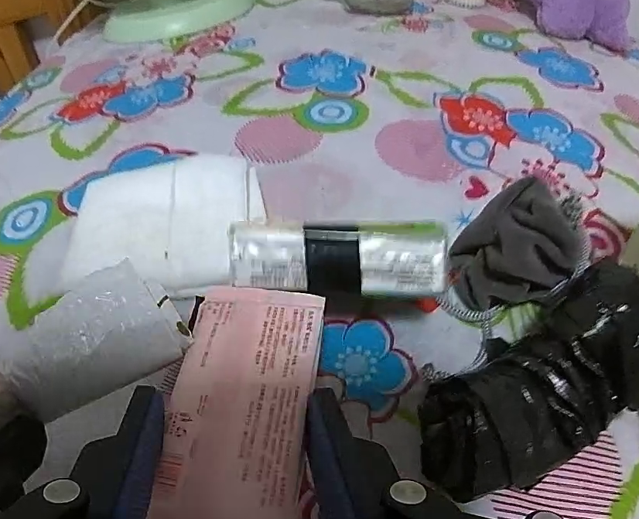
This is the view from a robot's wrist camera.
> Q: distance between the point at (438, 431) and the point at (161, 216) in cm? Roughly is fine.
15
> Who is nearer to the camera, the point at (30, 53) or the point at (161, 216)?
point at (161, 216)
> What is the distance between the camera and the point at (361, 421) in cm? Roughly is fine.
16
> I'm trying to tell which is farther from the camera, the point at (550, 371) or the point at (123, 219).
point at (123, 219)
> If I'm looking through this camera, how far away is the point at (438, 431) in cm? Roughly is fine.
13
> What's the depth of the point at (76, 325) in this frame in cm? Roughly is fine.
12
